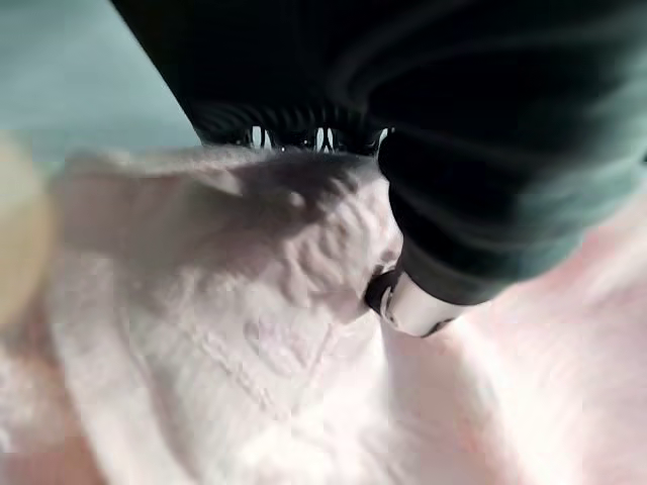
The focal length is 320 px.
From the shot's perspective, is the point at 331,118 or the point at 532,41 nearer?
the point at 532,41

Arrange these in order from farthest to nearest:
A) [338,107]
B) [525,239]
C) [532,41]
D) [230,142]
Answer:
[230,142] → [338,107] → [525,239] → [532,41]

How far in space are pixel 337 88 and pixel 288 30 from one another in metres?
0.02

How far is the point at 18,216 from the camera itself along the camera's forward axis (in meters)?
0.20

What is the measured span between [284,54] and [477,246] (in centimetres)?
6.2

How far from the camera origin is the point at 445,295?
9.4 cm

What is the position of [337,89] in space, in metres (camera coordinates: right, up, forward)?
(0.001, 0.035, 0.064)

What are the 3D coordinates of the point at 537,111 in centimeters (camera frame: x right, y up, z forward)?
(2.8, 2.0, 4.3)

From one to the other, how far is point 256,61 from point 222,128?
0.03 m

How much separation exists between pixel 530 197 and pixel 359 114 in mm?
64

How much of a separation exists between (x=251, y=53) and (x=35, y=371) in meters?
0.20

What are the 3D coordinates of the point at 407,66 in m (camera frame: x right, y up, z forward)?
(0.013, 0.032, 0.051)

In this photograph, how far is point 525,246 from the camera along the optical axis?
0.221 feet

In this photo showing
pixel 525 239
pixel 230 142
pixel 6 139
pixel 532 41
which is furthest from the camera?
pixel 6 139

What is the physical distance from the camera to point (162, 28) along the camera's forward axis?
0.07 metres

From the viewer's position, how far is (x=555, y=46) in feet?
0.13

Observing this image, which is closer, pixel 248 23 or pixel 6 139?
pixel 248 23

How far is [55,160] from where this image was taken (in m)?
0.19

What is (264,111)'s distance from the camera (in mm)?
95

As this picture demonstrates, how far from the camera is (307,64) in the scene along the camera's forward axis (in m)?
0.07

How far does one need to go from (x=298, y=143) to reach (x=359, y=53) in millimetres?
67

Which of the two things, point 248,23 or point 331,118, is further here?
point 331,118

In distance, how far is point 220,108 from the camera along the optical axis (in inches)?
3.76
